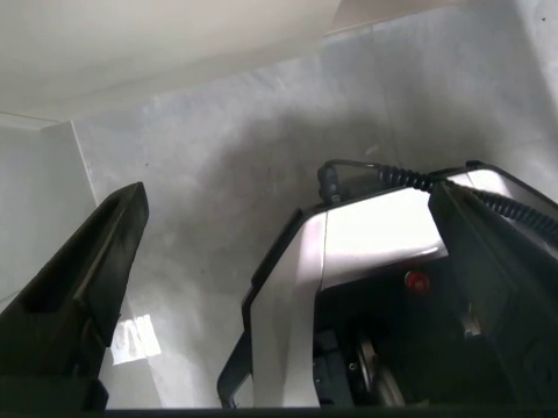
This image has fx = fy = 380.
> Determine whether pixel [210, 66] or pixel [433, 106] is closer to the camera. Tell me briefly.
That would be pixel [210, 66].
> From the camera, how far is pixel [283, 384] in centimeters? Tell me briefly.
I'd estimate 49.9 cm.
> What's the depth of pixel [265, 158] in this frame in centimeters? Tell me briefly.
Maybe 67.2 cm.
